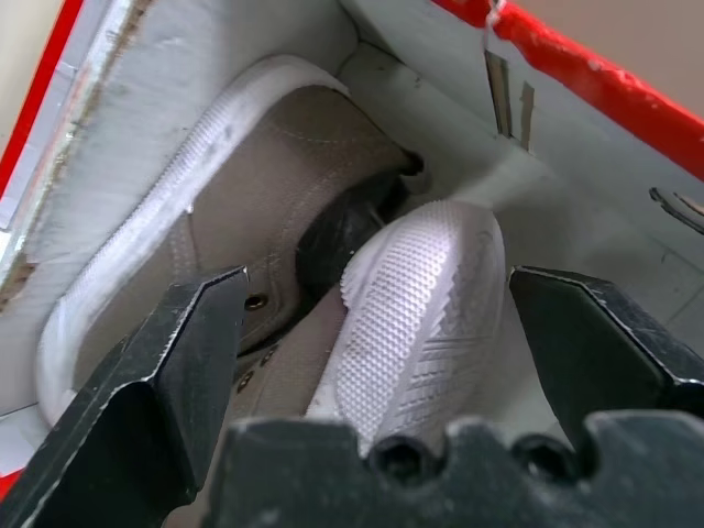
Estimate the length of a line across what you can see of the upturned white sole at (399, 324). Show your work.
Physical size: about 3.5 cm
Edge pixels: (347, 311), (491, 348)
Size in pixels = sqrt((491 - 347)^2 + (348 - 311)^2) = 149 px
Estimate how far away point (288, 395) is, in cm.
10.3
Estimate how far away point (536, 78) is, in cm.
8.5
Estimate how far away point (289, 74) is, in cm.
13.1
